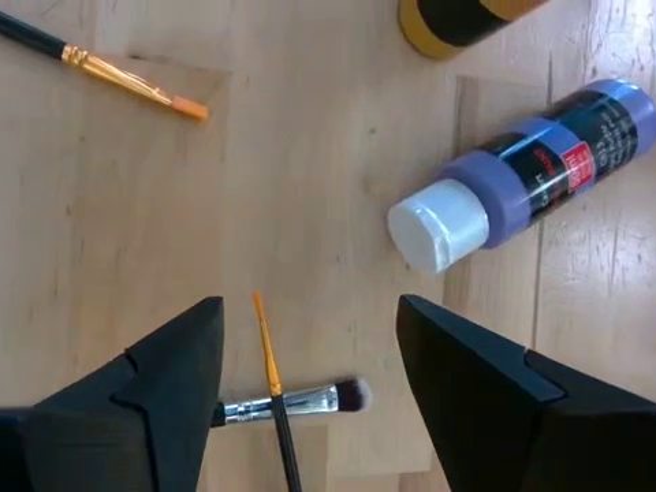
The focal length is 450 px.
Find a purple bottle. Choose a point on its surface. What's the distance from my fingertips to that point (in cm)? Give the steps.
Where the fingertips would meet: at (322, 317), depth: about 10.9 cm
Purple bottle: at (559, 151), depth: about 14.4 cm
Ahead = object depth - fingertip depth = 14.4 - 10.9 = 3.5 cm
Right of the fingertips: about 8.1 cm
Down from the fingertips: about -4.8 cm
Distance = sqrt(ahead^2 + right^2 + down^2) = sqrt(3.5^2 + 8.1^2 + (-4.8)^2) = 10.0 cm
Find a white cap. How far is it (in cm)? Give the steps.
Position in the image: (438, 220)
Edges: (400, 250), (479, 200)
Size in the image = sqrt((479 - 400)^2 + (250 - 200)^2) = 93 px
Physical size: about 3.1 cm
Distance from the camera = focal length * physical size / size in the image = 450 * 3.1 / 93 = 15.0 cm
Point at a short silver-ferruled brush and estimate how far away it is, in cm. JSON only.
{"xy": [343, 397], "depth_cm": 16.2}
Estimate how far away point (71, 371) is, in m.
0.140
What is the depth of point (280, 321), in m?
0.157
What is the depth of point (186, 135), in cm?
14.7
